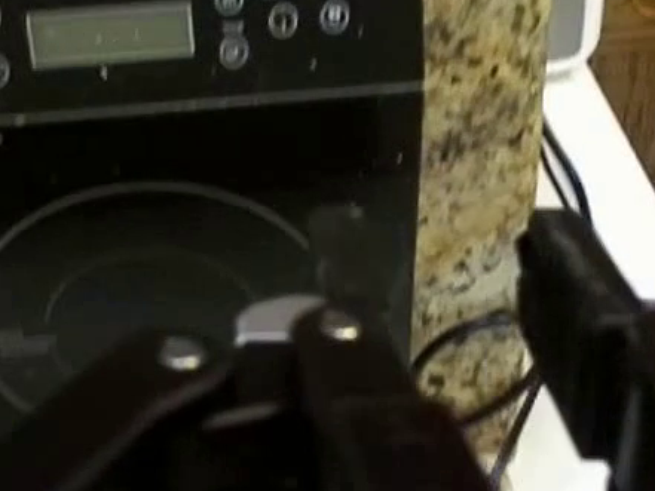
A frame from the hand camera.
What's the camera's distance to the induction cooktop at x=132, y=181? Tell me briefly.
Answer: About 53.6 centimeters.
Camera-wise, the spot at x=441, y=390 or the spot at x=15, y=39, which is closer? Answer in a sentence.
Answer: The spot at x=15, y=39 is nearer the lens.
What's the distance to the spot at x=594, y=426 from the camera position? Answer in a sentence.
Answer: It's roughly 14.6 centimeters from the lens.
